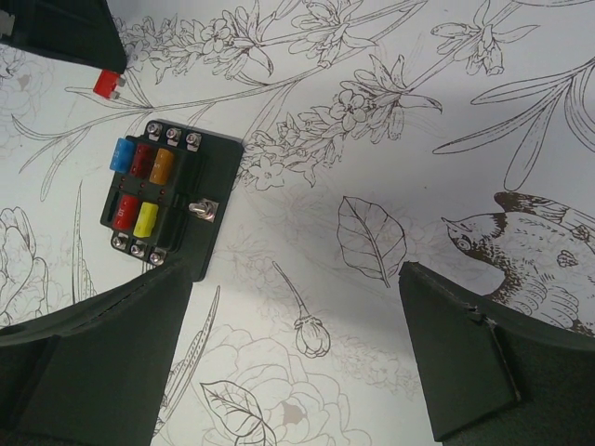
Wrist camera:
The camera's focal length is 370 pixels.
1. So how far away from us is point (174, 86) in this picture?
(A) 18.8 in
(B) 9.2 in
(B) 9.2 in
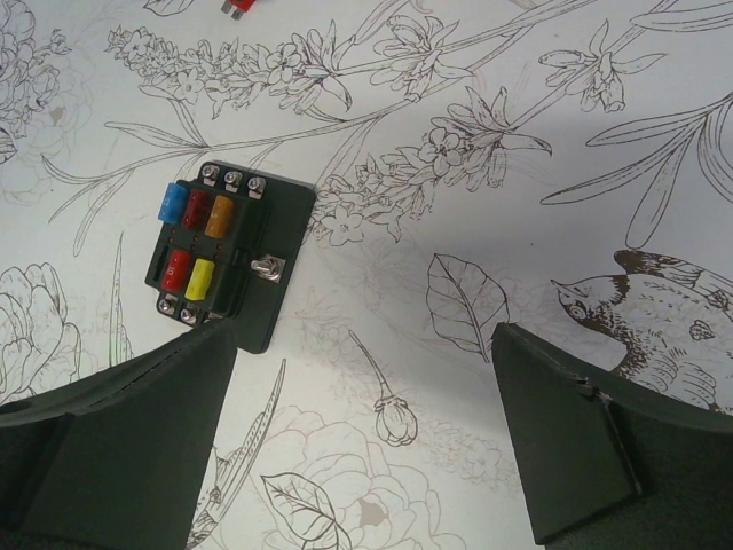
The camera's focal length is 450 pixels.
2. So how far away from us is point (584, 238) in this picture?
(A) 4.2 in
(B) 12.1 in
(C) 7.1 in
(C) 7.1 in
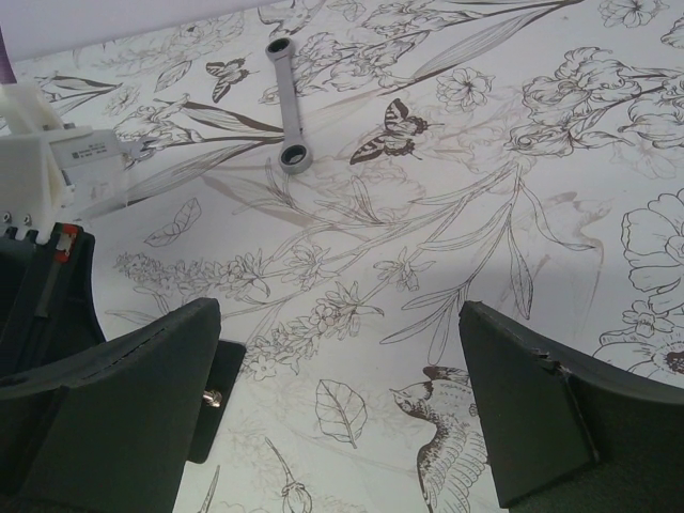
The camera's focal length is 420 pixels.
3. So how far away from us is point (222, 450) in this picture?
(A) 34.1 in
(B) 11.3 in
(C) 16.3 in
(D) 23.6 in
(B) 11.3 in
